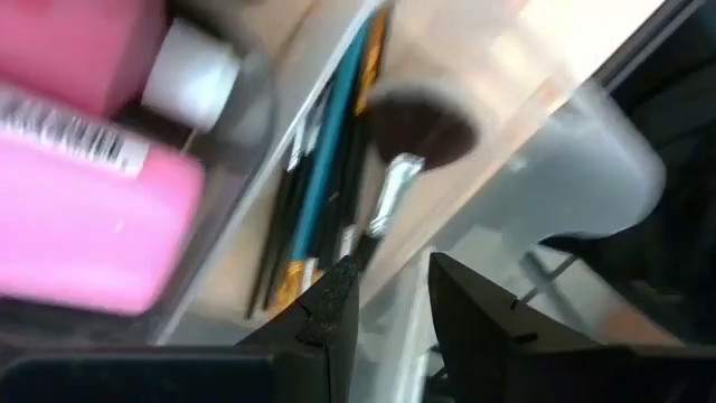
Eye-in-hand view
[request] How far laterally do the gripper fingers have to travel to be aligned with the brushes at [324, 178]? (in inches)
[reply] Left: 1.1 in
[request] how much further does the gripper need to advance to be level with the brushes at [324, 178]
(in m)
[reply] Around 0.070 m
